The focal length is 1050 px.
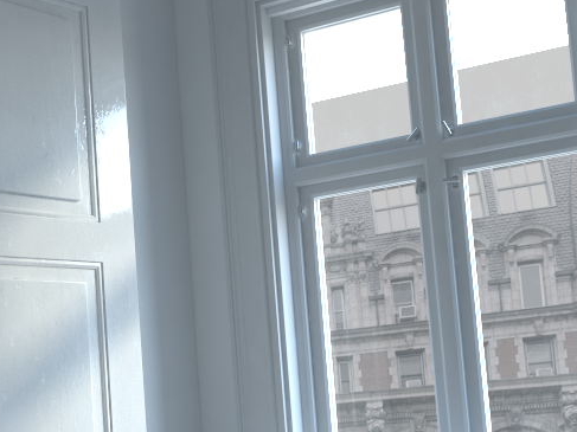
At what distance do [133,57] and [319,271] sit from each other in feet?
3.00

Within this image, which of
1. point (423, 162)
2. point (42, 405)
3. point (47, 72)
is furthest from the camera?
point (423, 162)

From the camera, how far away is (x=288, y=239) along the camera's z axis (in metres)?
3.41

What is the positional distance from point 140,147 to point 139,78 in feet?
0.76

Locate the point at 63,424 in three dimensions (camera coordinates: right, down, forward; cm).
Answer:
(-58, 54, 277)

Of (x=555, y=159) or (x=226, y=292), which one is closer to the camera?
(x=555, y=159)

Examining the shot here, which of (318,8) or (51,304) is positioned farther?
(318,8)

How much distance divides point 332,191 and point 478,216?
19.7 inches

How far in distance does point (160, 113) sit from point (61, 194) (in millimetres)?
743

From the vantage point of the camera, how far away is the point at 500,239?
3090 millimetres

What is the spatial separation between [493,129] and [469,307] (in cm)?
53

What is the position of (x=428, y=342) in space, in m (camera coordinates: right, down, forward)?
(0.43, 0.39, 3.17)

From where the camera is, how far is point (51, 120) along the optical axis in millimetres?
2917

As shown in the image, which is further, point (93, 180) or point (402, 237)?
point (402, 237)

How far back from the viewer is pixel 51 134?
2.91 meters

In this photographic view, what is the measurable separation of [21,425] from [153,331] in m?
0.73

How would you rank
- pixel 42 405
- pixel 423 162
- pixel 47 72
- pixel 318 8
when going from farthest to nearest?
pixel 318 8
pixel 423 162
pixel 47 72
pixel 42 405

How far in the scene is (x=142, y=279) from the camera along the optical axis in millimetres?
3336

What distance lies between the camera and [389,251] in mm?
3276

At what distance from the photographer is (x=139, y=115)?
3.46 metres

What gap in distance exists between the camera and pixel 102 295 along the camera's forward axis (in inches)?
116

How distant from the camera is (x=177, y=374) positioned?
341 centimetres

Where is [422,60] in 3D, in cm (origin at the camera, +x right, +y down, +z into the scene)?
(41, -48, 323)
